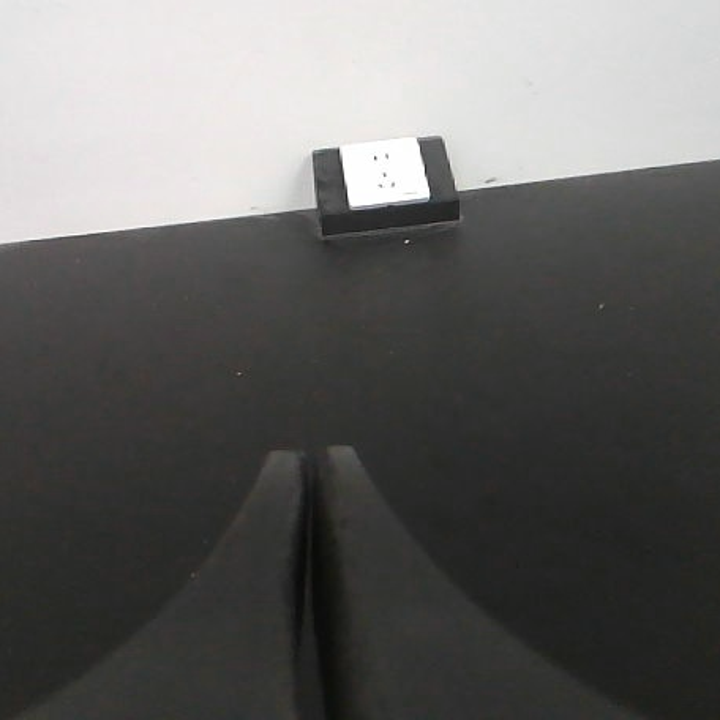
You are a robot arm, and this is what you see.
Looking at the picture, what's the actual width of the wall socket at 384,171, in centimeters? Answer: 8.5 cm.
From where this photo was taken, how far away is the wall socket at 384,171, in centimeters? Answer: 82.4 cm.
